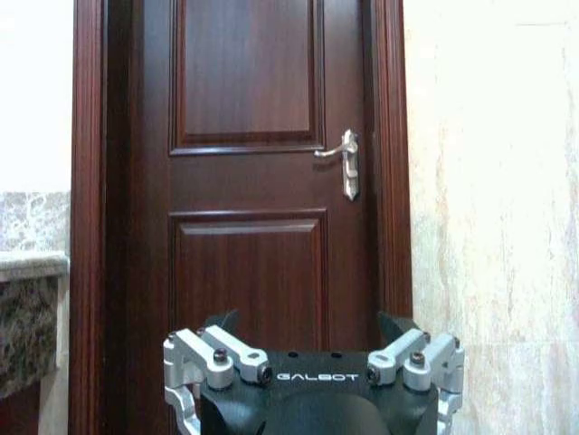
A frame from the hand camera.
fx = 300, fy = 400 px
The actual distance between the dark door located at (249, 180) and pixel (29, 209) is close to 0.514 m.
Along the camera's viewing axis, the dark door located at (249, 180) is 0.807 m out.
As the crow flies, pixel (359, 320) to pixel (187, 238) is 0.492 m.
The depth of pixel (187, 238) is 0.797 m.
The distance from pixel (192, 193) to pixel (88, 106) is 0.283 m.
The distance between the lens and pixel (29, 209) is 0.683 m.
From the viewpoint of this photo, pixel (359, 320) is 0.787 m away.
